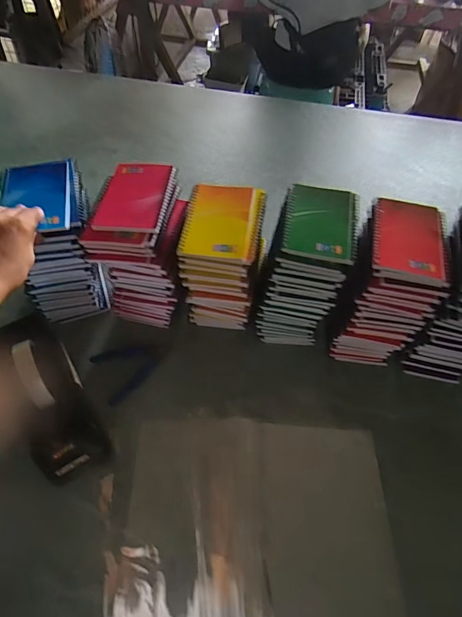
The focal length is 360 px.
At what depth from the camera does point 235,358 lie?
0.548 metres

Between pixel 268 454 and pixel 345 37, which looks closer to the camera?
pixel 268 454

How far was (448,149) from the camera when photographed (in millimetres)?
955

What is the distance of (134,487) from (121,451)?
0.049 metres

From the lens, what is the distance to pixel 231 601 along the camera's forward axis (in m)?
0.395

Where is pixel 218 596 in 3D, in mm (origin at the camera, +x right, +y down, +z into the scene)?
(-13, 311, 391)

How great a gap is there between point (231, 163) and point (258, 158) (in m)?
0.073

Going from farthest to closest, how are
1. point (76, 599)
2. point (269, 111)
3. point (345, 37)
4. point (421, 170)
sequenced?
point (345, 37) → point (269, 111) → point (421, 170) → point (76, 599)

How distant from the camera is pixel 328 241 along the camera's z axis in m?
0.445

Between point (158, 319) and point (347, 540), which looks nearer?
point (347, 540)

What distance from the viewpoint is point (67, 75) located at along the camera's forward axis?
3.676 feet

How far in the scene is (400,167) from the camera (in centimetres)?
90.0

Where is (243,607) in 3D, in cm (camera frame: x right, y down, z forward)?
(1.3, 32.7, 39.6)

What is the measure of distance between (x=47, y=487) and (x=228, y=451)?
0.223m

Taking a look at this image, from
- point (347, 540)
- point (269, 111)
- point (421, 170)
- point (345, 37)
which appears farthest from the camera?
point (345, 37)

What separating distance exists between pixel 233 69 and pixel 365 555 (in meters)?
2.401

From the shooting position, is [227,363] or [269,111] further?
[269,111]

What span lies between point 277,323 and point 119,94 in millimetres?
933

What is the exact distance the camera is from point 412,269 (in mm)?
419

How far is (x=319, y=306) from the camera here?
498mm

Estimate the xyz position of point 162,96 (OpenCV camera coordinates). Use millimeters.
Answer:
(-199, -614, 1050)

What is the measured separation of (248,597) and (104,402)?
0.969ft

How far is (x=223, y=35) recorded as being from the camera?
7.047 ft
